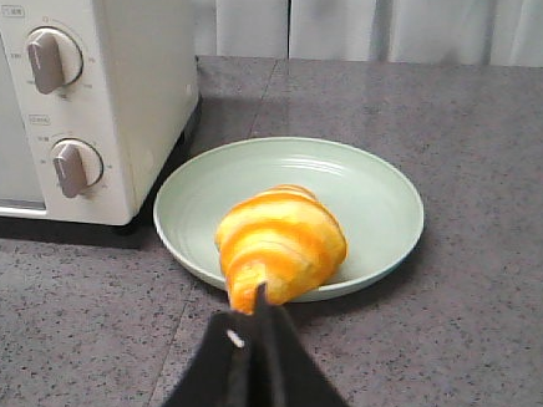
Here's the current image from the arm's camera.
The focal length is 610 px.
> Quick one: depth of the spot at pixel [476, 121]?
I'd estimate 61.6 cm.
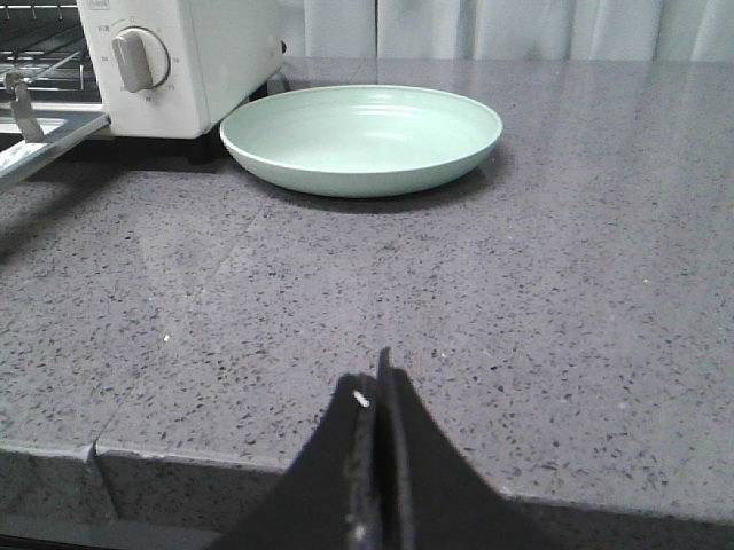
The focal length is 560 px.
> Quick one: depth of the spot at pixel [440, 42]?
I'd estimate 69.9 cm.
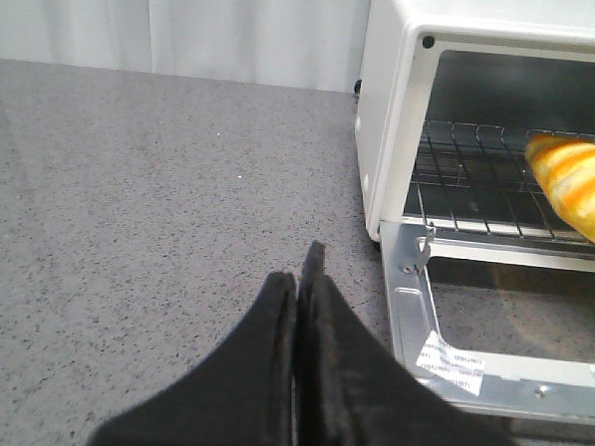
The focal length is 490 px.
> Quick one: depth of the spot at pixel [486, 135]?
I'd estimate 55.2 cm.
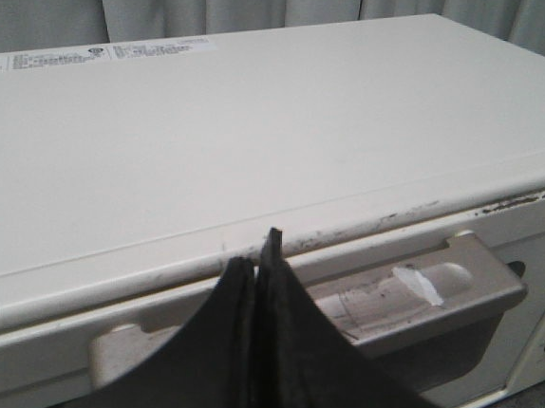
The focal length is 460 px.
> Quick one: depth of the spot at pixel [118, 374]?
I'd estimate 11.7 cm.
